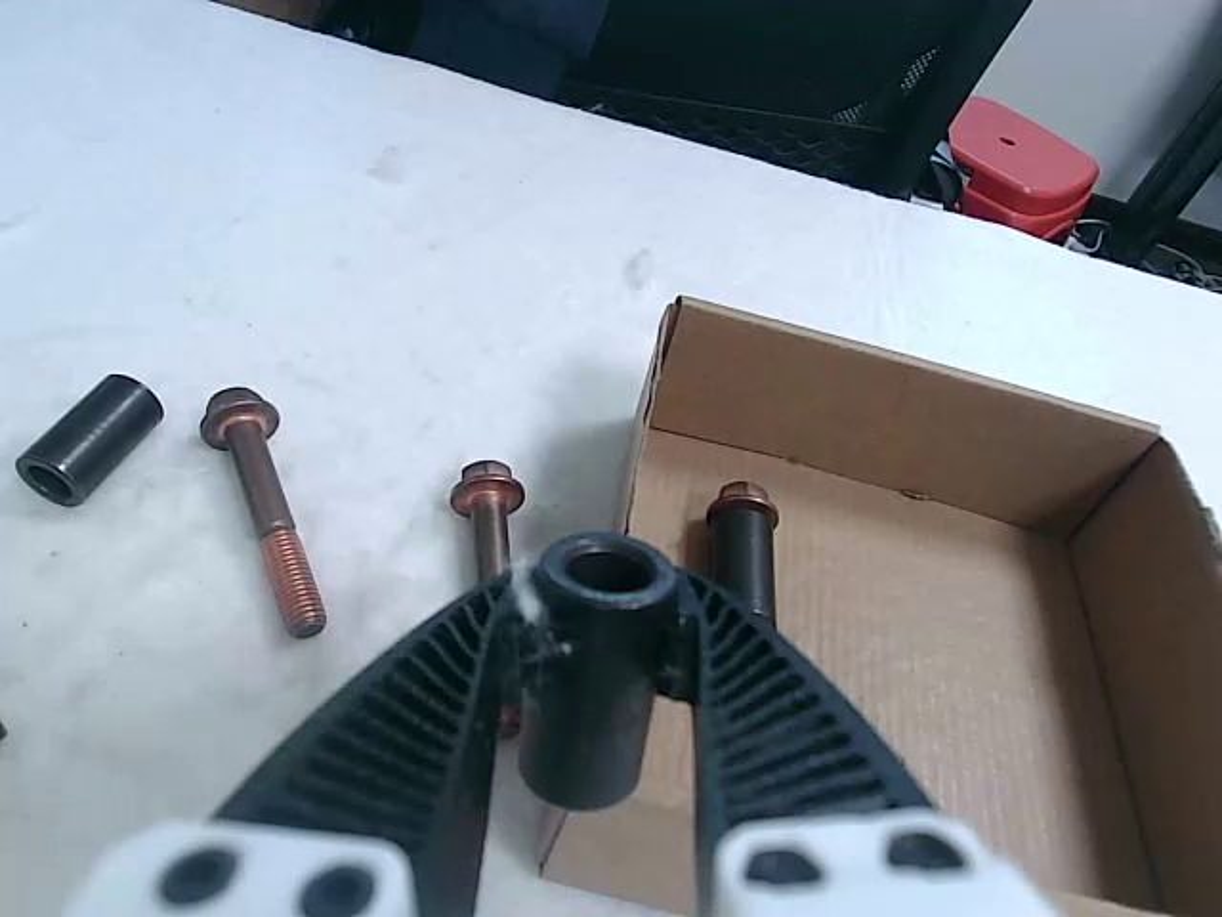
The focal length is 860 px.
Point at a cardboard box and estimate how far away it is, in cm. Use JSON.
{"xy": [898, 409], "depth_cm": 32.1}
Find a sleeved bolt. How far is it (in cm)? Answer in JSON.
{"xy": [745, 545], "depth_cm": 28.8}
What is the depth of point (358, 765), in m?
0.09
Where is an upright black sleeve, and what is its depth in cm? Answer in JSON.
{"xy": [596, 717], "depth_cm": 12.7}
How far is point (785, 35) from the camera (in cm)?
69.8
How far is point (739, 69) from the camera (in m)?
0.72
